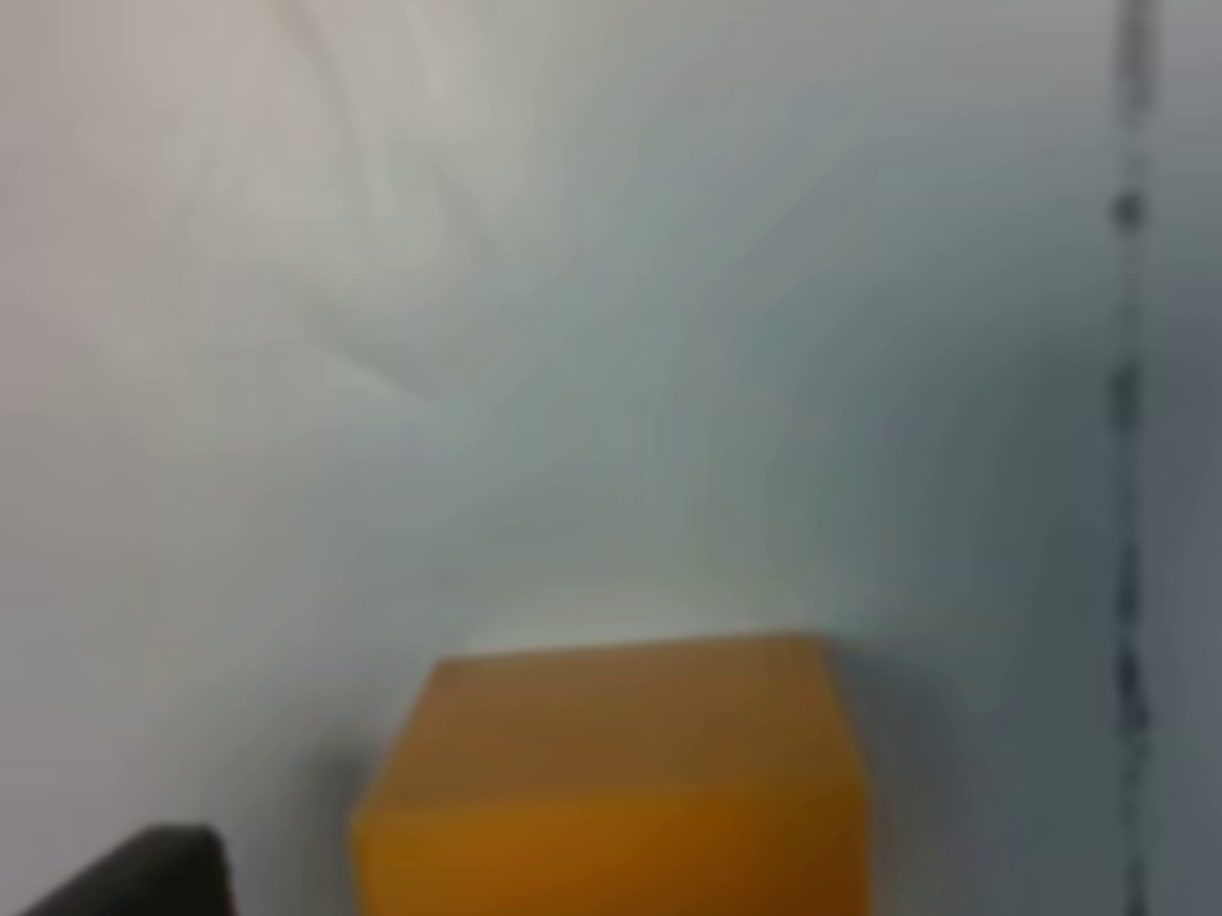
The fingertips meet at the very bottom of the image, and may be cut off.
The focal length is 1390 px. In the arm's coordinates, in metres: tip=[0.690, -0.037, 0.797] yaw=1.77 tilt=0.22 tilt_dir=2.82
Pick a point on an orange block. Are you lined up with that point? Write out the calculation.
Orange block: at (620, 871)
Spot straight below the gripper: (756, 852)
Offset right in the picture ≈ -0.013 m
Offset up in the picture ≈ -0.002 m
Picture right, in the arm's axes = (cos(yaw), sin(yaw)) = (cos(1.77), sin(1.77)) = (-0.198, 0.980)
Picture up, in the arm's axes = (-sin(yaw), cos(yaw)) = (-0.980, -0.198)
Move = offset right · picture right + offset up · picture up = -0.013 · (-0.198, 0.980) + (-0.002) · (-0.980, -0.198) = (0.005, -0.012) m
New position = tip + move = (0.690, -0.037) + (0.005, -0.012) = (0.695, -0.049) m
Distance to move = √(0.005² + (-0.012)²) = 0.013 m
Lined up (within 0.02 m)? 0.013 < 0.02, so yes
